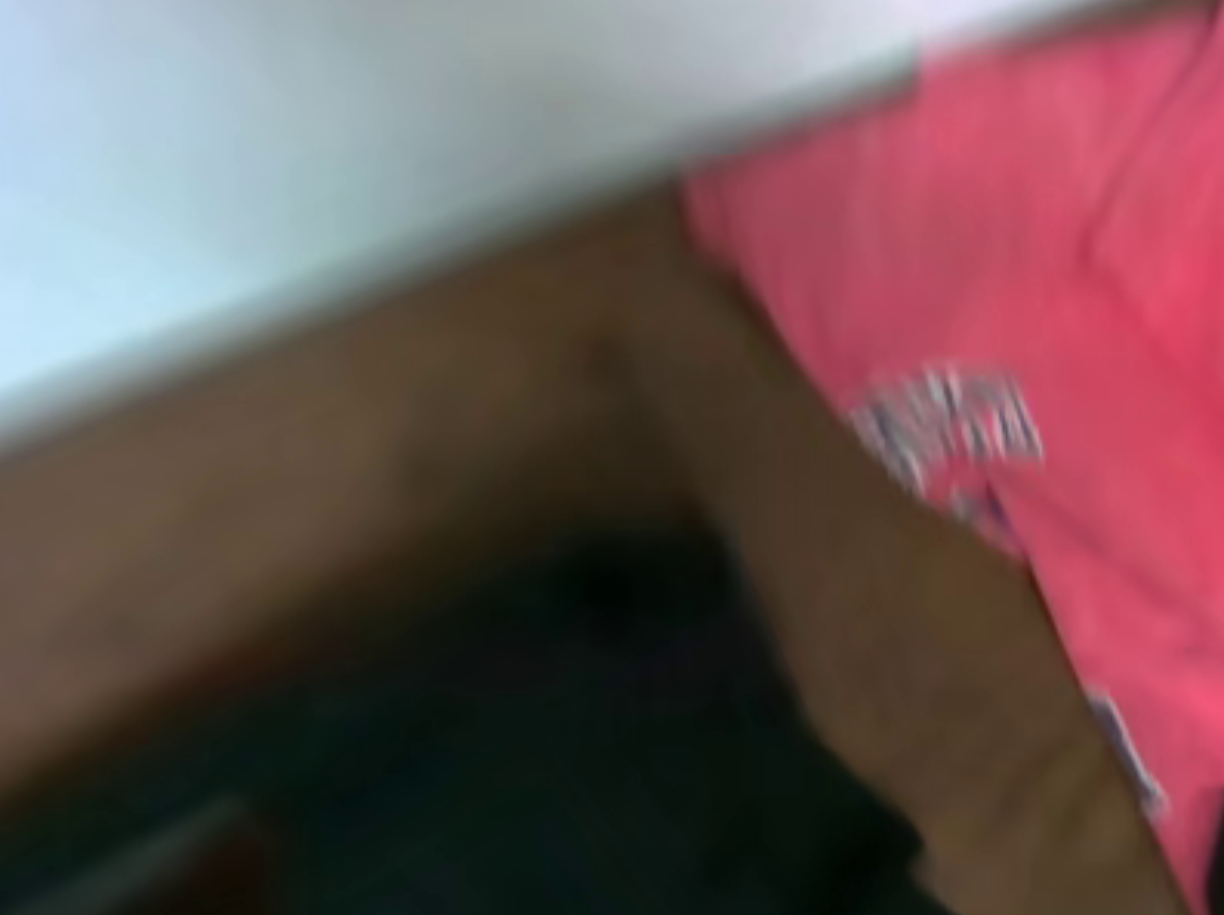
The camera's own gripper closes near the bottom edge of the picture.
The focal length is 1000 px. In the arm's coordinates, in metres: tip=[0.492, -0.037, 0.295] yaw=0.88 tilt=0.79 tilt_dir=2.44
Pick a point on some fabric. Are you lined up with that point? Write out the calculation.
Fabric: at (1160, 278)
Going straight down, the gripper lands at: (723, 886)
Gap right in the image ≈ 0.192 m
Gap up in the image ≈ 0.254 m
Image right, in the arm's axes = (cos(yaw), sin(yaw)) = (cos(0.88), sin(0.88)) = (0.637, 0.771)
Image up, in the arm's axes = (-sin(yaw), cos(yaw)) = (-0.771, 0.637)
Move = gap right × image right + gap up × image up = 0.192 × (0.637, 0.771) + 0.254 × (-0.771, 0.637) = (-0.074, 0.310) m
New position = tip + move = (0.492, -0.037) + (-0.074, 0.310) = (0.418, 0.273) m
Distance to move = √((-0.074)² + 0.310²) = 0.319 m
Lined up (within 0.02 m)? 0.319 ≥ 0.02, so no
